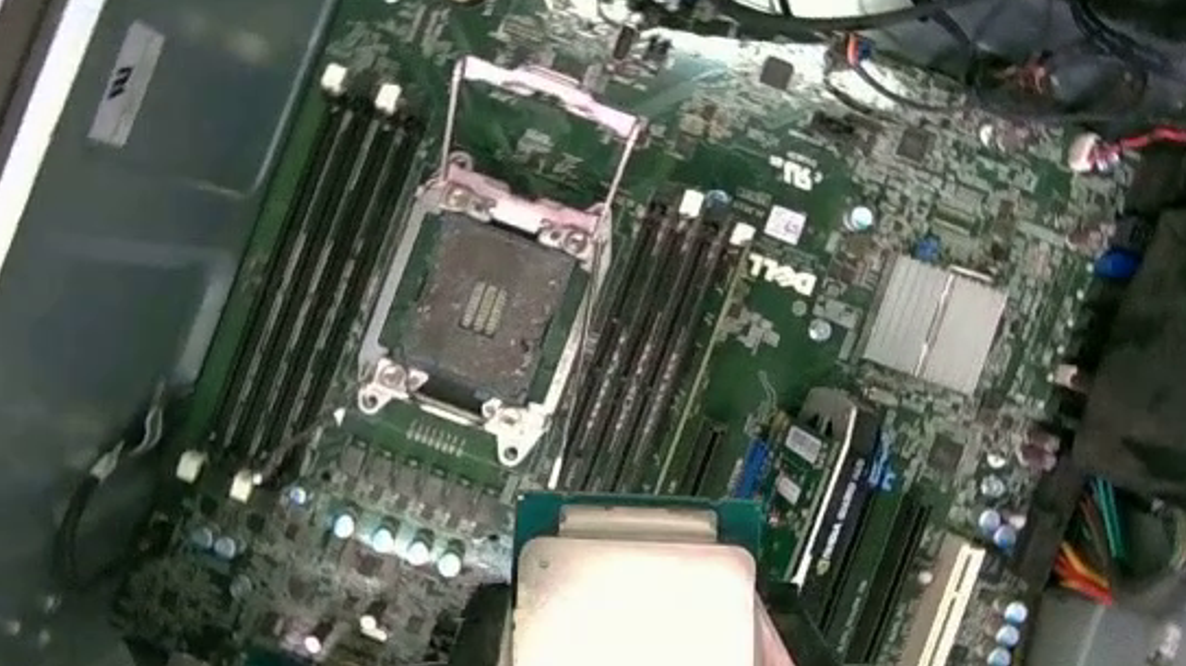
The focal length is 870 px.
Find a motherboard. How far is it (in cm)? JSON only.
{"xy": [595, 243], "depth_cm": 31.9}
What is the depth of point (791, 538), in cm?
26.1
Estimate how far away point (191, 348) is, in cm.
31.6
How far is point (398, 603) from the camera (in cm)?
32.2
